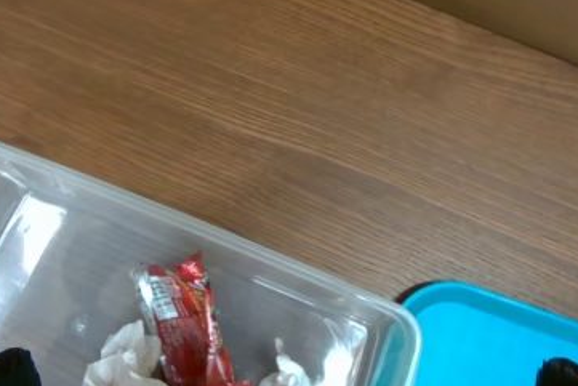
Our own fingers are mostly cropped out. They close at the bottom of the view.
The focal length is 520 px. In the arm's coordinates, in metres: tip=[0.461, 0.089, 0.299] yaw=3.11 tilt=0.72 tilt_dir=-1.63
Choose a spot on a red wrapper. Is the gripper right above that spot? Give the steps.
Red wrapper: at (194, 345)
Spot straight below the gripper: (276, 344)
Offset right in the picture ~ -0.055 m
Offset up in the picture ~ -0.001 m
Picture right, in the arm's axes = (cos(yaw), sin(yaw)) = (cos(3.11), sin(3.11)) = (-1.000, 0.032)
Picture up, in the arm's axes = (-sin(yaw), cos(yaw)) = (-0.032, -1.000)
Move = offset right * picture right + offset up * picture up = -0.055 * (-1.000, 0.032) + (-0.001) * (-0.032, -1.000) = (0.055, -0.001) m
New position = tip + move = (0.461, 0.089) + (0.055, -0.001) = (0.516, 0.088) m
Distance to move = sqrt(0.055**2 + (-0.001)**2) = 0.055 m
Lined up (within 0.02 m)? 0.055 >= 0.02, so no
